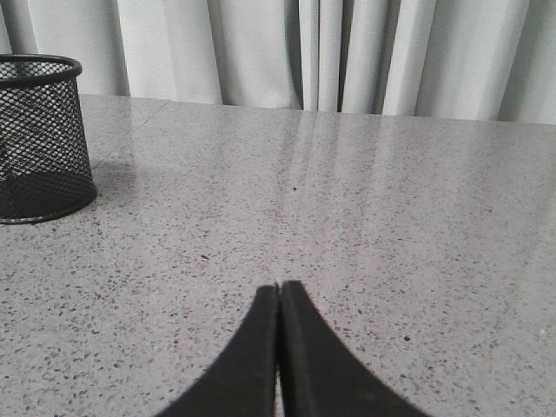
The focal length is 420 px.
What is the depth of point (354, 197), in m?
0.36
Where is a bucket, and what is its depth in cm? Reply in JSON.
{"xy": [38, 139], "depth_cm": 27.3}
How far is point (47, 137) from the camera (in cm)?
27.6
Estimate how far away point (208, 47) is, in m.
0.59
